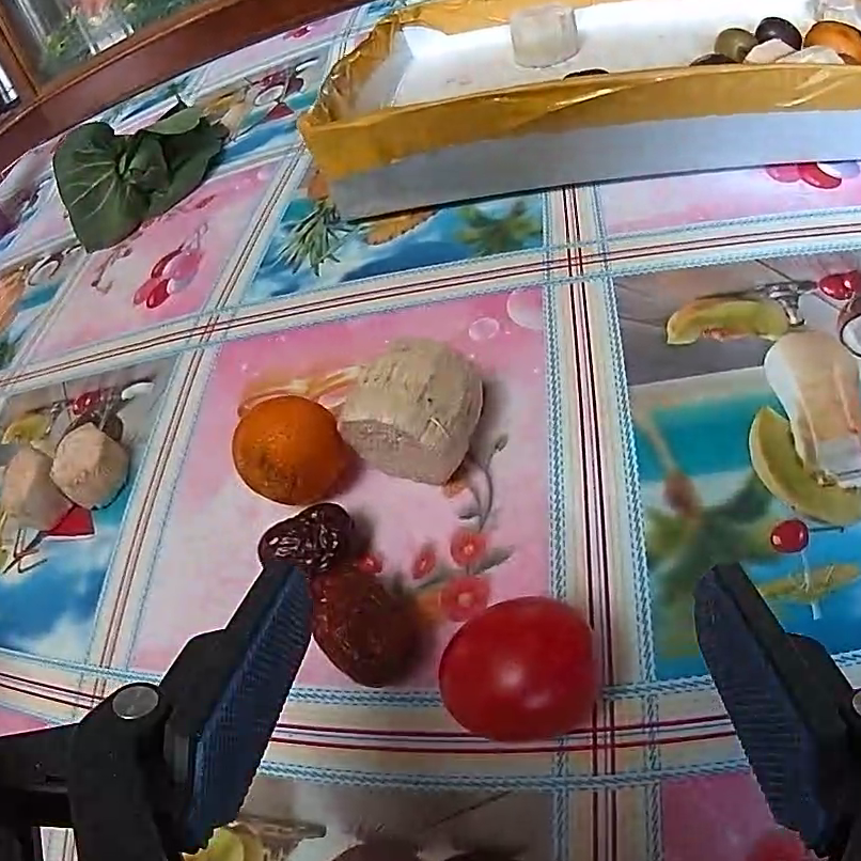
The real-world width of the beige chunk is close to 3.6 cm.
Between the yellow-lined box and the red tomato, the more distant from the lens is the yellow-lined box.
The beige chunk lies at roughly 15.8 cm from the camera.
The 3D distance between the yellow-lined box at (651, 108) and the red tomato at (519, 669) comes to 18.7 cm.
